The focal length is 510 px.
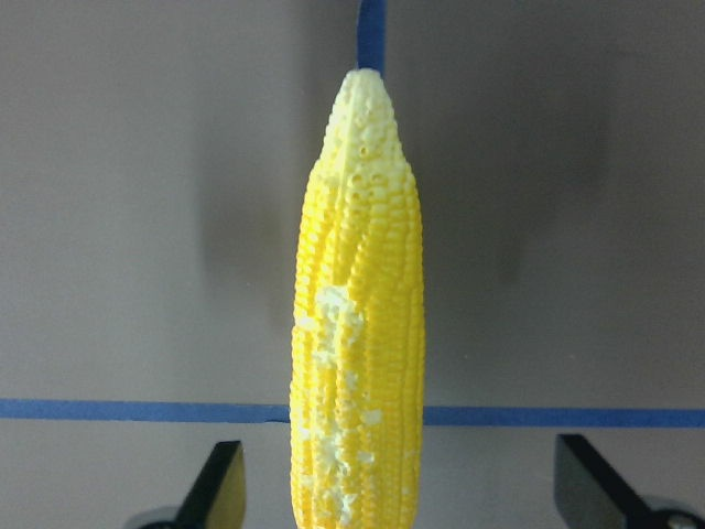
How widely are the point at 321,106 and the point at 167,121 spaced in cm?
5.9

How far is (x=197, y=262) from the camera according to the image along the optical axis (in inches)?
8.30

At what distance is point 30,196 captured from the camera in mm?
202

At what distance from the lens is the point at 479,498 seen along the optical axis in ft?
0.802

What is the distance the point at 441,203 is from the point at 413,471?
10.5 cm

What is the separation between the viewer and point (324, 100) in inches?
7.58

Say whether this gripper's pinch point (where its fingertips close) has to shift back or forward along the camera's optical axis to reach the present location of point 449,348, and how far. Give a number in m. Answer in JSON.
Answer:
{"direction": "forward", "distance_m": 0.062}

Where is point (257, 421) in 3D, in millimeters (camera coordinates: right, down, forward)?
(-45, 71, 233)

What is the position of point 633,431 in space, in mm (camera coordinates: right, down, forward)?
(128, 76, 234)

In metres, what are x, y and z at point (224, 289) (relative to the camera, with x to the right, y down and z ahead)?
(-0.055, 0.010, 0.214)

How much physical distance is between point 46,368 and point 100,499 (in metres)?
0.072

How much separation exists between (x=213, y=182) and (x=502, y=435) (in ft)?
0.557

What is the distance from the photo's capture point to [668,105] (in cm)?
19.3

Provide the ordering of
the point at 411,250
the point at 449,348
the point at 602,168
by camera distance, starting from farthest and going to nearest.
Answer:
the point at 449,348 → the point at 602,168 → the point at 411,250

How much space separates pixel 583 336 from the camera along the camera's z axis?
221mm

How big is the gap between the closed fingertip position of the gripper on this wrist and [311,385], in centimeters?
3.8

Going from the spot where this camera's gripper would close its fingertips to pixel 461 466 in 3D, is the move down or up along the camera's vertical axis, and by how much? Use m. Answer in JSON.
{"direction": "down", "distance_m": 0.036}

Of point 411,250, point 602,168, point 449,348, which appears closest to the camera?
point 411,250

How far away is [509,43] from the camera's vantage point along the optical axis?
0.613 feet

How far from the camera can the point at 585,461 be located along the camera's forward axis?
5.02 inches

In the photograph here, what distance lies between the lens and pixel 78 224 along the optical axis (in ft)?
0.675

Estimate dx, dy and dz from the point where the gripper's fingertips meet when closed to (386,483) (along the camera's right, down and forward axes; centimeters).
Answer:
(-0.1, 2.2, 2.7)

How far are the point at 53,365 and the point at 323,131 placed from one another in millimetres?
156

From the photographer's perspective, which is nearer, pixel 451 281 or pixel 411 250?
pixel 411 250

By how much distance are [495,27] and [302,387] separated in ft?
0.485

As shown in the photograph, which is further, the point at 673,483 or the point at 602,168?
the point at 673,483
